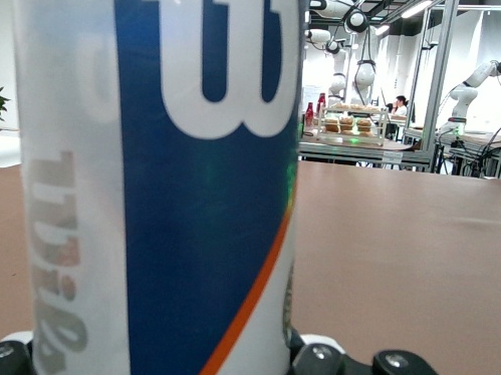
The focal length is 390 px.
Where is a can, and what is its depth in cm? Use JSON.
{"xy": [172, 159], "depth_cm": 7.3}
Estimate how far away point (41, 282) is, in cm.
8.5
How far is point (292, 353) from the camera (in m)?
0.112
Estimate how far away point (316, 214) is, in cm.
63.3
